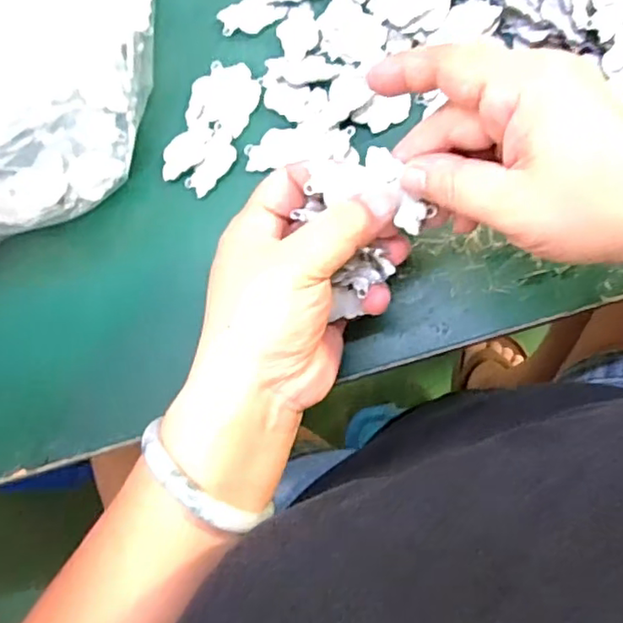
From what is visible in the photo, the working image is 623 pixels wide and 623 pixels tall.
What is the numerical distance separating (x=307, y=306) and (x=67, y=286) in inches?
7.37

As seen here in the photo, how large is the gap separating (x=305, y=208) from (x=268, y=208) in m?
0.02

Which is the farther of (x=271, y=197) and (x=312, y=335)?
(x=271, y=197)

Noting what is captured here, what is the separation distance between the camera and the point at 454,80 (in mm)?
220

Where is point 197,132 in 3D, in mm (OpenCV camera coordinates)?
(-64, -101, 354)

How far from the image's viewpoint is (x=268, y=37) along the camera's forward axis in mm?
354

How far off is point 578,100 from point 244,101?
0.660 feet

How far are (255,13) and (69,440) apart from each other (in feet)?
0.86

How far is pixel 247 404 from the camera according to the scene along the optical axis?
248mm

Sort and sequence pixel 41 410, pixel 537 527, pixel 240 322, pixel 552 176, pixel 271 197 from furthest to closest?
pixel 41 410 > pixel 271 197 > pixel 240 322 > pixel 552 176 > pixel 537 527

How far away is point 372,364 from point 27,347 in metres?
0.20

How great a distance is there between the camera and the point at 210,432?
0.25 m

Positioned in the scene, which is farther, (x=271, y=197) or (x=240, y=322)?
(x=271, y=197)

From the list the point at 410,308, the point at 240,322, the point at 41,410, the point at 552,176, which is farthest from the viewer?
the point at 41,410

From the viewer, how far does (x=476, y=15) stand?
1.051ft

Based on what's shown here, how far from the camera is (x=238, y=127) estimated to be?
1.144 ft

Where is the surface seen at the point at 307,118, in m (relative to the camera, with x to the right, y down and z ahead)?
(-0.002, -0.106, 0.340)

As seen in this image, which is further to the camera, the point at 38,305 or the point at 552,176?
the point at 38,305

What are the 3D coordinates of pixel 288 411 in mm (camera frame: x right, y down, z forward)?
(-10, 43, 260)

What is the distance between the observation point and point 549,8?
1.002ft

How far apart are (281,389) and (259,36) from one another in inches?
8.46

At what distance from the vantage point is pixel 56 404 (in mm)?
353

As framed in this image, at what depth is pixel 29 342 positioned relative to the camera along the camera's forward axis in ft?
1.20
